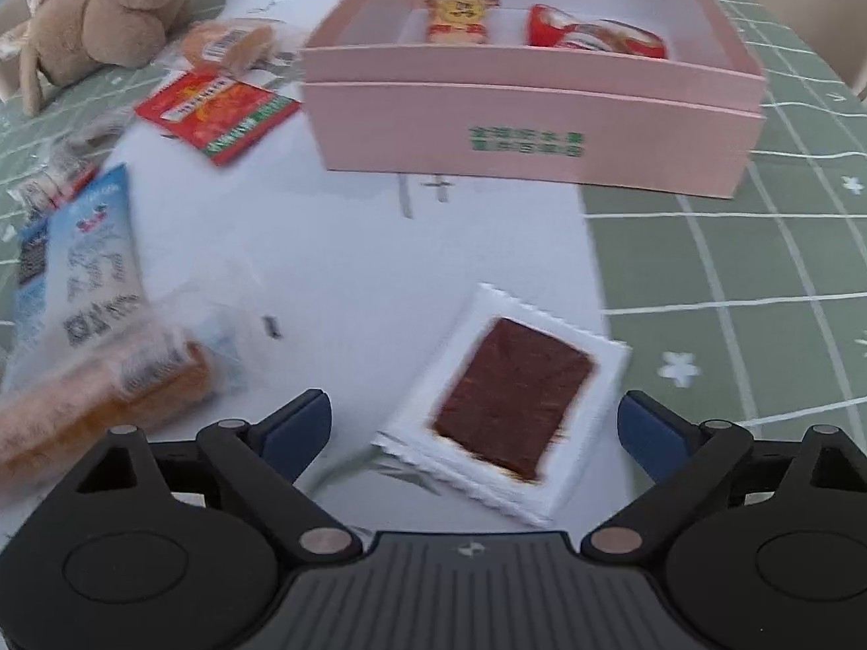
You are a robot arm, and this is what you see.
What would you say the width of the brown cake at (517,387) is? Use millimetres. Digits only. 37
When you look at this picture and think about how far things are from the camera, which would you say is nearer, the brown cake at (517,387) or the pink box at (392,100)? brown cake
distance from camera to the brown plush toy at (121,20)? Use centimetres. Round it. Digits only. 31
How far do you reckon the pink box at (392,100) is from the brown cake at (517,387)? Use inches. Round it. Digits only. 5
